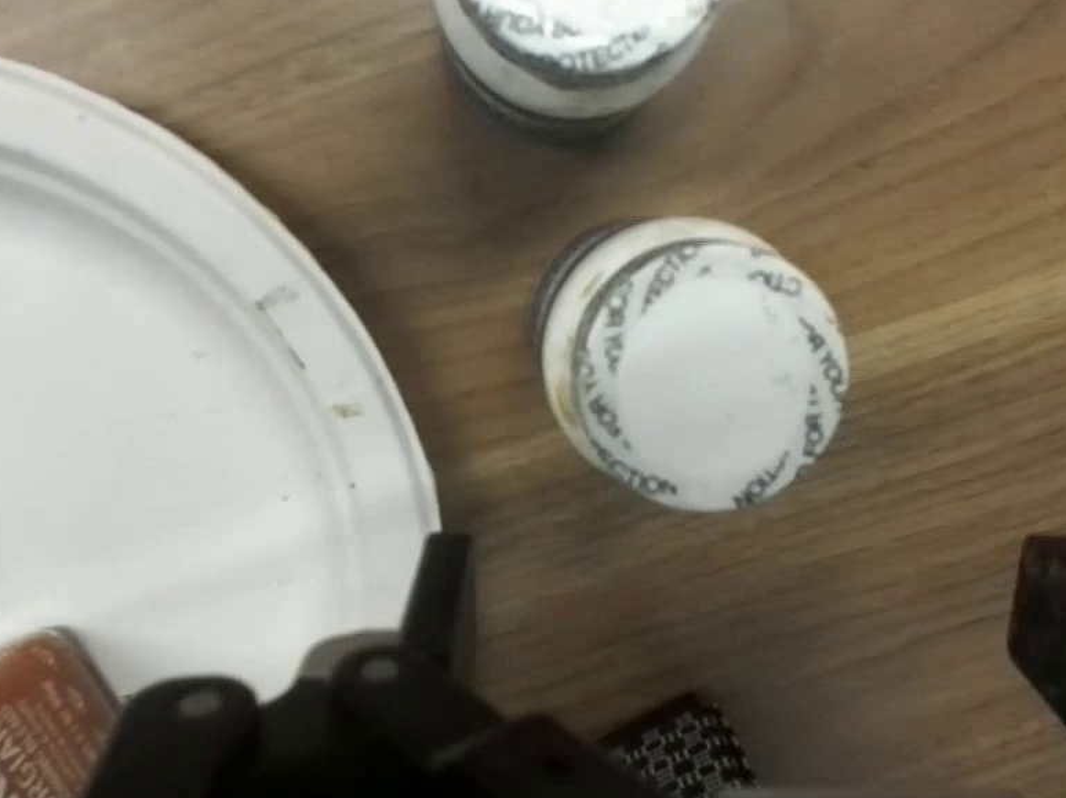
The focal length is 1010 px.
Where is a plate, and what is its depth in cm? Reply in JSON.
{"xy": [14, 383], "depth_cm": 21.9}
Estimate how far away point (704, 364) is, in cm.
14.4
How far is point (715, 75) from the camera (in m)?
0.217
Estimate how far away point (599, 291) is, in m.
0.152
